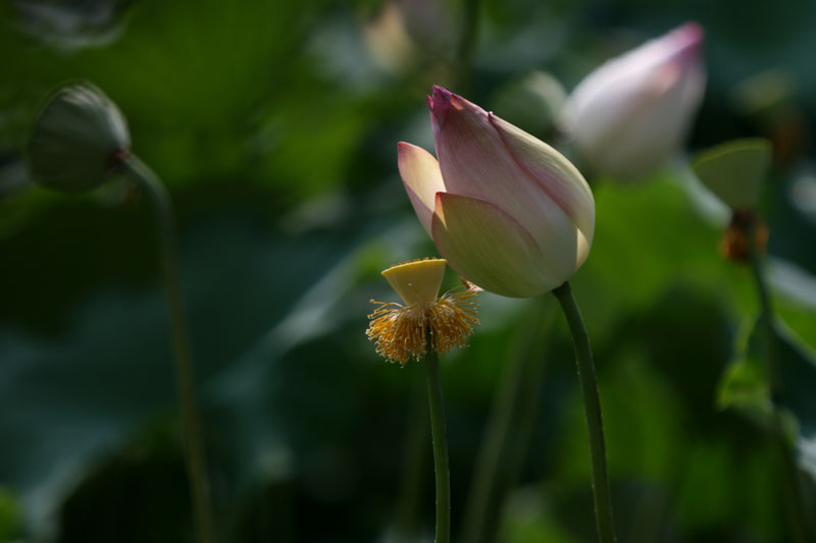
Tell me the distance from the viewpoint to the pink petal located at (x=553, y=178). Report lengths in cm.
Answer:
Estimated at 69.5 centimeters.
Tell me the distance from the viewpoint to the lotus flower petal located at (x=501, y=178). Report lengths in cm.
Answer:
Estimated at 68.8 centimeters.
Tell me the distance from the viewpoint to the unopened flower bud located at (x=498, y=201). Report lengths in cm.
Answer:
Estimated at 69.3 centimeters.
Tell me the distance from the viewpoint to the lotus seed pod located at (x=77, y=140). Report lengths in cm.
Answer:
Estimated at 82.3 centimeters.
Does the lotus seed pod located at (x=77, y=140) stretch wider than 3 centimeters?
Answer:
yep
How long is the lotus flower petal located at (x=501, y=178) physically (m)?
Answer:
Best guess, 0.111 meters.
